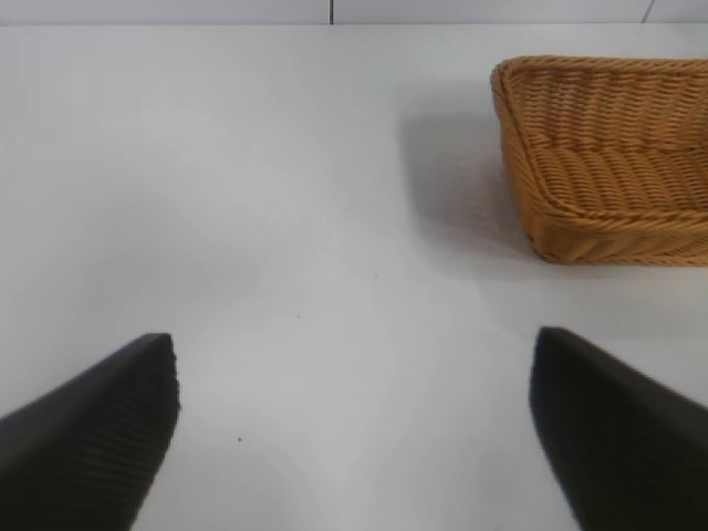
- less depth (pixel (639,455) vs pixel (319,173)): Pixel (639,455)
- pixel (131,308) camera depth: 16.4 inches
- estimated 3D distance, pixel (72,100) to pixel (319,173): 10.2 inches
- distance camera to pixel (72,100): 22.1 inches
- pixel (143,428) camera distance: 4.2 inches
